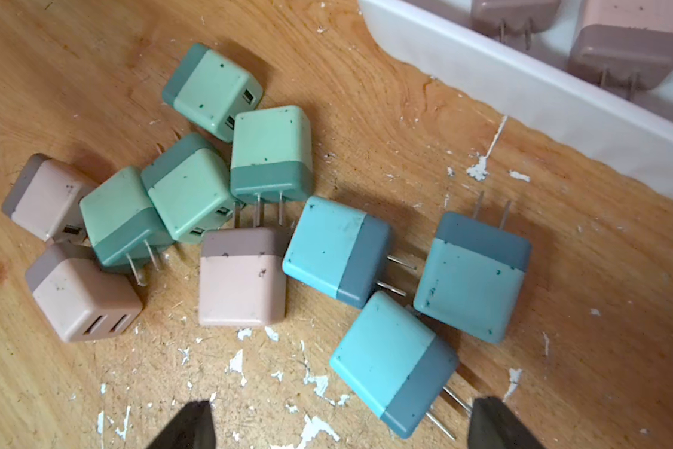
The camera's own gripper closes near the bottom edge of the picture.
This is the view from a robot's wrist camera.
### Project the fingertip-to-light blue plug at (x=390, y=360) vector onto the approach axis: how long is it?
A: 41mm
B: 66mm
B

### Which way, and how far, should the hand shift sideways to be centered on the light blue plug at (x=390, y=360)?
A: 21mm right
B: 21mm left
A

